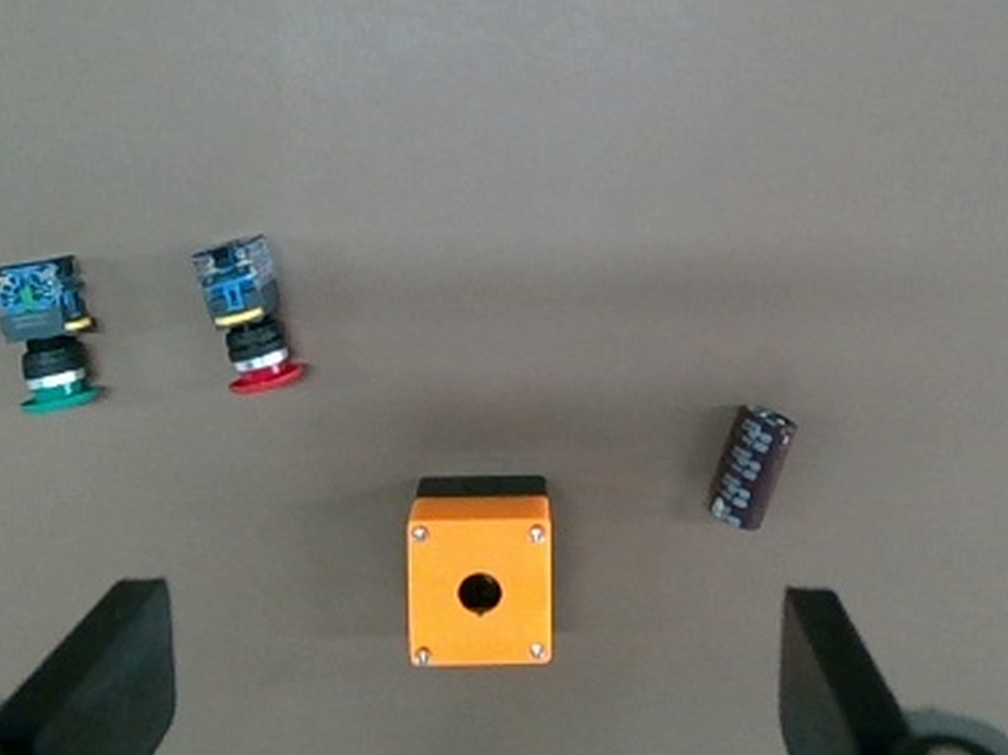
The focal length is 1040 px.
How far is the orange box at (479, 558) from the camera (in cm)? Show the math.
Actual span ≈ 9.3 cm
Opposite edges: (479, 479), (479, 664)
Span in pixels = 664 − 479 = 185 px
Depth = focal length × actual span / span in pixels = 1040 × 9.3 / 185 = 52.3 cm
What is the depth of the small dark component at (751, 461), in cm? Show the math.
Actual span ≈ 6.3 cm
Opposite edges: (729, 521), (770, 413)
Span in pixels = √((770 − 729)² + (521 − 413)²) = 116 px
Depth = focal length × actual span / span in pixels = 1040 × 6.3 / 116 = 56.5 cm
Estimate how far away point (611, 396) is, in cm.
57.5
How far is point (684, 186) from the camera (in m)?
0.560
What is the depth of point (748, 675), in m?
0.600
